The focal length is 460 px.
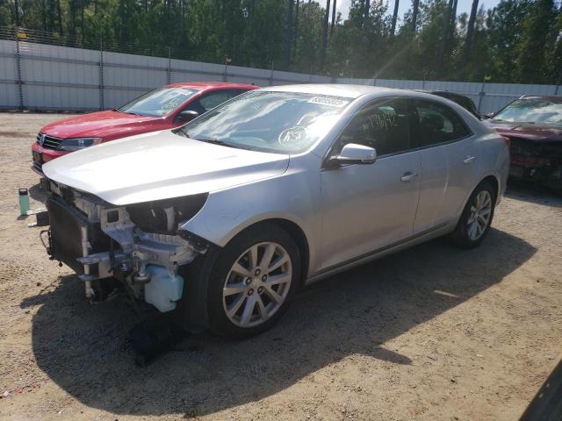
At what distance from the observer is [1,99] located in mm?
17625

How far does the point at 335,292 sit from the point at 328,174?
1185 mm

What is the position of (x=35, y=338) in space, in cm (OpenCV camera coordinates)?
(-163, 85, 305)

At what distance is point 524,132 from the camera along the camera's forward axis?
26.7ft

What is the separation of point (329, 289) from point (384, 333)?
78 cm

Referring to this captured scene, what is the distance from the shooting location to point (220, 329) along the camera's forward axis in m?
2.94

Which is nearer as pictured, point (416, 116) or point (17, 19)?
point (416, 116)

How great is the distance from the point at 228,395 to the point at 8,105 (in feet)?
62.5

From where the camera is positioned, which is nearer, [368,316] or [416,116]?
[368,316]

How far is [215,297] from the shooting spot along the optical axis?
2.83m

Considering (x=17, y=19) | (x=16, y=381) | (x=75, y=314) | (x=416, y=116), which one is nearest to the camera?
(x=16, y=381)

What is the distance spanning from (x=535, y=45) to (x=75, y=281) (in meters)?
39.7

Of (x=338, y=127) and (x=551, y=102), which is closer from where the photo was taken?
(x=338, y=127)

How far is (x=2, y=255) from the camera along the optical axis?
166 inches

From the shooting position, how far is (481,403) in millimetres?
2689

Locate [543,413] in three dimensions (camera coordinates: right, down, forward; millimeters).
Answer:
(880, 680, 1541)

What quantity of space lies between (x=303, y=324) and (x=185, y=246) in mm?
1184

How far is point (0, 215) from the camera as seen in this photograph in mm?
5309

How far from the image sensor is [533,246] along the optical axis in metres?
5.46

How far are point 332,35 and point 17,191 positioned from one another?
51.8 m

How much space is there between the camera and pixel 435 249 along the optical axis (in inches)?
204

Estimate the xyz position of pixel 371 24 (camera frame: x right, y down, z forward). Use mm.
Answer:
(9799, -20024, 49656)

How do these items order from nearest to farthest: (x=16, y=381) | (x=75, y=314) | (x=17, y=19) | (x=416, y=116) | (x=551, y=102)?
(x=16, y=381), (x=75, y=314), (x=416, y=116), (x=551, y=102), (x=17, y=19)
